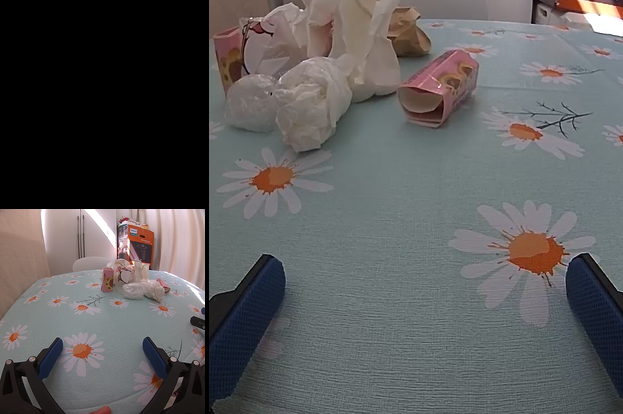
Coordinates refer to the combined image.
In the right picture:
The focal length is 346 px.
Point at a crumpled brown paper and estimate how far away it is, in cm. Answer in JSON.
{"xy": [407, 31], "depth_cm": 31.8}
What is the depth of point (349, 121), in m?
0.224
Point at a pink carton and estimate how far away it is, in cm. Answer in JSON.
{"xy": [440, 93], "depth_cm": 20.1}
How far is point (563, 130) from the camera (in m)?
0.210
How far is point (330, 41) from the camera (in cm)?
26.6
